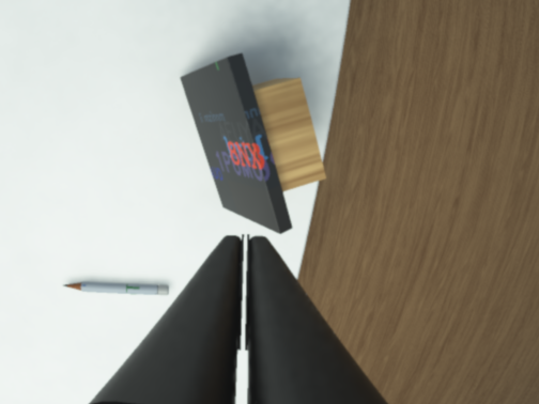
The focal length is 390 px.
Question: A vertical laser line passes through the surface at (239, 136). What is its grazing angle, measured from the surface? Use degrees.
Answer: 21

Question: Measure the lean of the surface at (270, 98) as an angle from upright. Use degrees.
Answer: 90

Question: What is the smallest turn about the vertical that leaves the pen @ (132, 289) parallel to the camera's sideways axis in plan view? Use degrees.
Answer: 5

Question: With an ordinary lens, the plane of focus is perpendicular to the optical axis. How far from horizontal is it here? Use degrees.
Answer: 20

